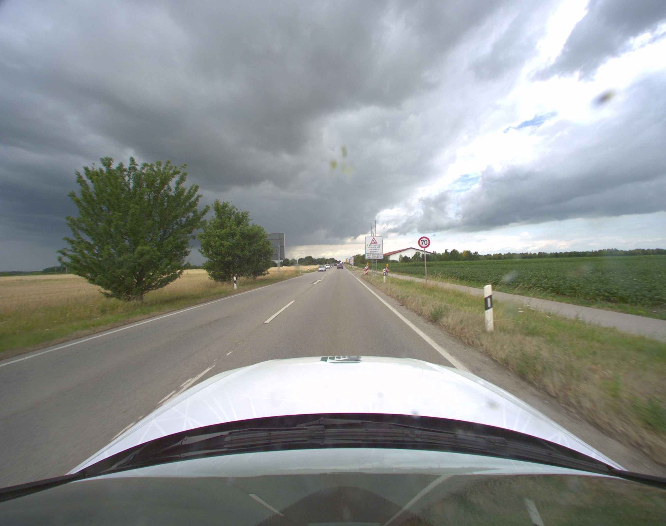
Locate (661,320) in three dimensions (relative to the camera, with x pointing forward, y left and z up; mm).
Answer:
(6463, -8389, -1517)

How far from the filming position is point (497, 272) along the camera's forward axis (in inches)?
718

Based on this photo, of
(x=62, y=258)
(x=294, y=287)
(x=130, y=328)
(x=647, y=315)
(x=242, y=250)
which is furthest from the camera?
(x=242, y=250)

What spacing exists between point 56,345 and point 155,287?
6.64 meters

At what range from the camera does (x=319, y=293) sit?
12931mm

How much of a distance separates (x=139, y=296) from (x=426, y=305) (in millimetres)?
12227

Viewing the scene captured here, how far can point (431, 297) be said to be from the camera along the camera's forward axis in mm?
8773

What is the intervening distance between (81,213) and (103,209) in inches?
58.7

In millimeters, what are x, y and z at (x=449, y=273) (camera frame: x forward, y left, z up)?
(22282, -9987, -1098)

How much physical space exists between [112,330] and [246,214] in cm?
1663

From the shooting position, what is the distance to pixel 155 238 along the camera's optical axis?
1047 centimetres

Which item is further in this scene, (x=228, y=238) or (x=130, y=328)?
(x=228, y=238)

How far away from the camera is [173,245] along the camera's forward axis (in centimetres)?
1120

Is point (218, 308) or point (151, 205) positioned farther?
point (151, 205)

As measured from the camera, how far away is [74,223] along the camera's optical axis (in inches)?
388

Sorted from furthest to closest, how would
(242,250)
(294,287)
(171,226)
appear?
(242,250), (294,287), (171,226)

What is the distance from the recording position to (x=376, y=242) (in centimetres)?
2790

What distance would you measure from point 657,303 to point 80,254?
20446 mm

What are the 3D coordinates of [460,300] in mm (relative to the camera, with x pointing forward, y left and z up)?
(8029, -3961, -1227)

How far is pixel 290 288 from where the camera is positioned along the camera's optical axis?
16.5m

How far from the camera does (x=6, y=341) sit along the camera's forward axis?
17.6ft

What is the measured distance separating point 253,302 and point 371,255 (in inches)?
756
